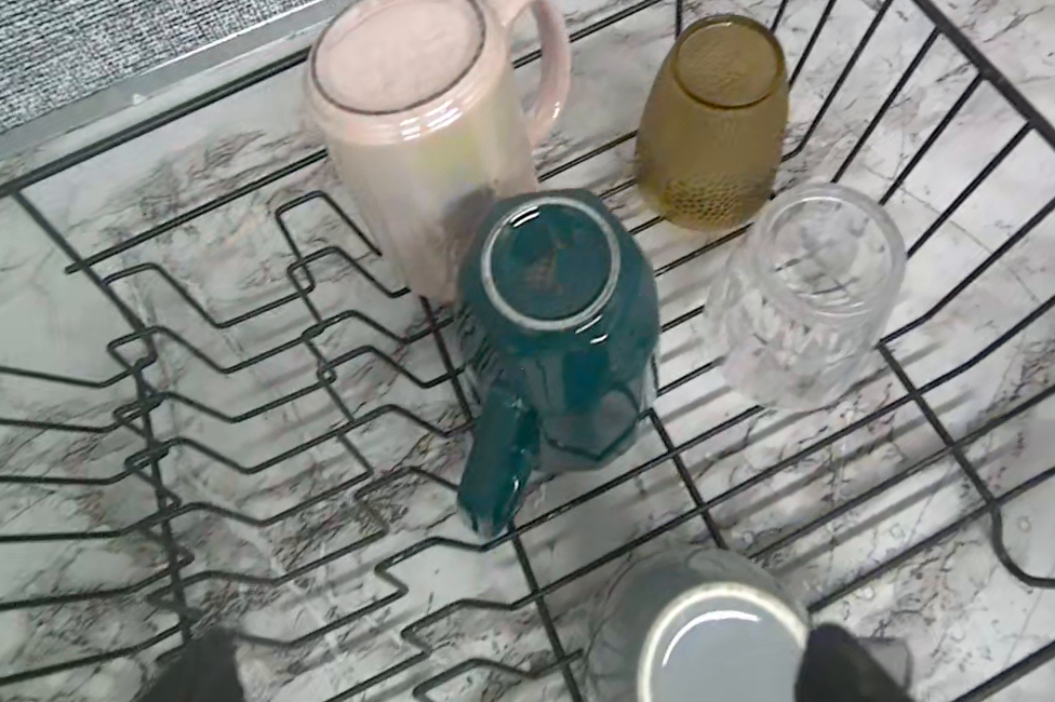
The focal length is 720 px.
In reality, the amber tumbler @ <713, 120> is 6.1 centimetres wide.
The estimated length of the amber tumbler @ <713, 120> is 9.5 centimetres.
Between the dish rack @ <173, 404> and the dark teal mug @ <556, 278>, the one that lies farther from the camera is the dish rack.
